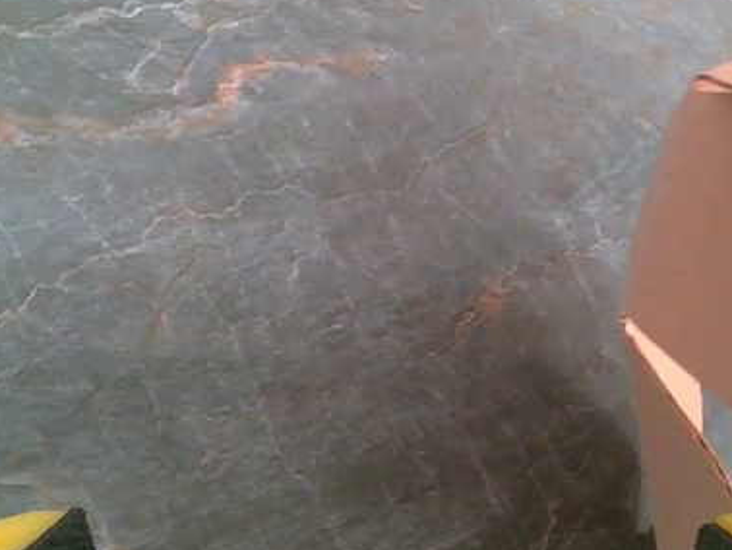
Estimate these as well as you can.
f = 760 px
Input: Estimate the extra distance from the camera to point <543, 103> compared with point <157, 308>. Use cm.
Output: 17.6
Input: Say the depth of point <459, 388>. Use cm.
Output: 23.9
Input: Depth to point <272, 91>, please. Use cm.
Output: 24.8
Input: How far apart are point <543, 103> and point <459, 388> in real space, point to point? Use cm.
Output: 18.0
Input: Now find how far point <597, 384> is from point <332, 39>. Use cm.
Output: 16.3
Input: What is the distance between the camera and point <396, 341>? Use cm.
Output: 23.1
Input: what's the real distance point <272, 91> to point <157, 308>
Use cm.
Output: 9.4
